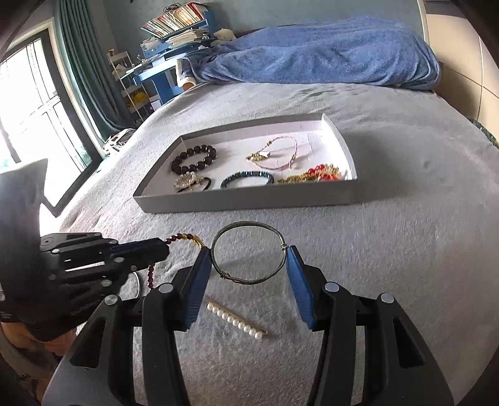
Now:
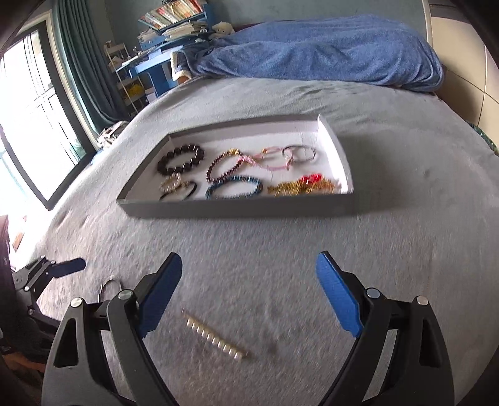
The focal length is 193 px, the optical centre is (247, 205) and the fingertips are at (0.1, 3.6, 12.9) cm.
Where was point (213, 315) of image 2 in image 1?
[233, 298]
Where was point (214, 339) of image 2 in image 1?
[234, 320]
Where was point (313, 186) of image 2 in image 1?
[321, 176]
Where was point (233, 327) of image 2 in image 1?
[253, 308]
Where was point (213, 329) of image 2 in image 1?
[233, 311]
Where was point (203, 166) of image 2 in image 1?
[216, 165]
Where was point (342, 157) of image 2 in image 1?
[345, 150]
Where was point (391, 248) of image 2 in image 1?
[395, 229]
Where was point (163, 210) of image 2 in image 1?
[181, 202]
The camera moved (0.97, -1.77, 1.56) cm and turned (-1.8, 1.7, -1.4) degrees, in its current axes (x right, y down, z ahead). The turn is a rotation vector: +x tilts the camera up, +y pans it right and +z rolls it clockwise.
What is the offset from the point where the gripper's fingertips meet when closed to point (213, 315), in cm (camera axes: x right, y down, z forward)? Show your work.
Same point in image 1: (233, 298)
Lens distortion: too large to triangulate
Estimated depth ≈ 14.5 cm
Right of the camera ≈ -2.9 cm
Down from the camera ≈ 9.5 cm
Offset = (right, down, depth) - fingertips = (-2.9, 9.5, 14.5) - (0.1, 3.6, 12.9) = (-3.0, 5.9, 1.6) cm
Between the fingers? no
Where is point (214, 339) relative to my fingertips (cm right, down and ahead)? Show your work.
Same point in image 1: (234, 320)
Lens distortion: too large to triangulate
Estimated depth ≈ 12.9 cm
Right of the camera ≈ -2.7 cm
Down from the camera ≈ 11.0 cm
Offset = (right, down, depth) - fingertips = (-2.7, 11.0, 12.9) - (0.1, 3.6, 12.9) = (-2.8, 7.4, 0.0) cm
Between the fingers? no
